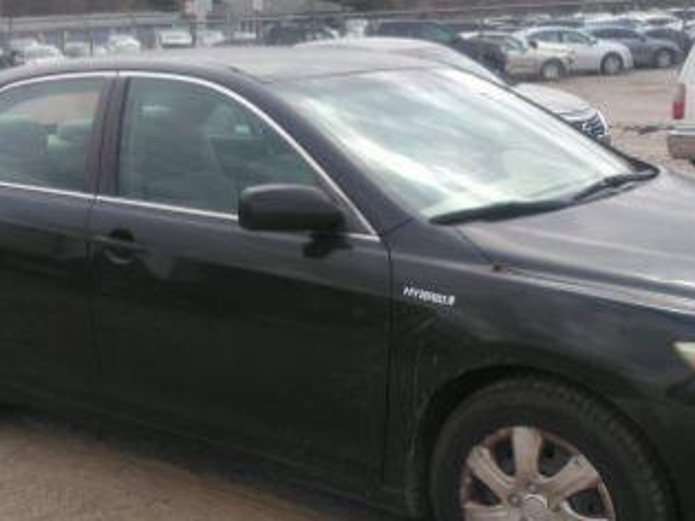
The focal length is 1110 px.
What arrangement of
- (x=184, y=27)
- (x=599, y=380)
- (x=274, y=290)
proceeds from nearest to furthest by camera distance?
1. (x=599, y=380)
2. (x=274, y=290)
3. (x=184, y=27)

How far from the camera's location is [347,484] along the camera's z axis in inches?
139

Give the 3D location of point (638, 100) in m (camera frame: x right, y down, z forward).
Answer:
(6.09, -3.34, 23.03)

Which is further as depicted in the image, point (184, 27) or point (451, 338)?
point (184, 27)

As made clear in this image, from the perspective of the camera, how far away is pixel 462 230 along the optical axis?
3331mm

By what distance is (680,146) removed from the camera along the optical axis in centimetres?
980

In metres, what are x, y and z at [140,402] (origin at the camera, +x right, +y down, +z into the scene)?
(-0.75, 0.52, 4.02)

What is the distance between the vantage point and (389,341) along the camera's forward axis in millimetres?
3304

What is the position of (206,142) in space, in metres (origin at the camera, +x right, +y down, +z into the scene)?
(-0.49, -0.41, 3.92)

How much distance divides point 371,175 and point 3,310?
5.73ft

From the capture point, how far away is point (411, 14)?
3286cm

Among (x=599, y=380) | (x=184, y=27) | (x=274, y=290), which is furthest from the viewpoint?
(x=184, y=27)

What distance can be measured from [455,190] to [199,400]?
1.14 m

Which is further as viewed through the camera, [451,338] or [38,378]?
[38,378]

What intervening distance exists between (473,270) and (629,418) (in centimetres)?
62

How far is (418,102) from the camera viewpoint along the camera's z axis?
13.6ft

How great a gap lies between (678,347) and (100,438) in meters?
2.84

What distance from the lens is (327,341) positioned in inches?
135

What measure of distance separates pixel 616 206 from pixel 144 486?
2.09m

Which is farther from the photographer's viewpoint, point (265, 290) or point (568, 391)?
point (265, 290)

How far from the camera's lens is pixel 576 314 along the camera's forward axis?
296cm

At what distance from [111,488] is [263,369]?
3.54ft

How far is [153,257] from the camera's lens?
3.86 meters
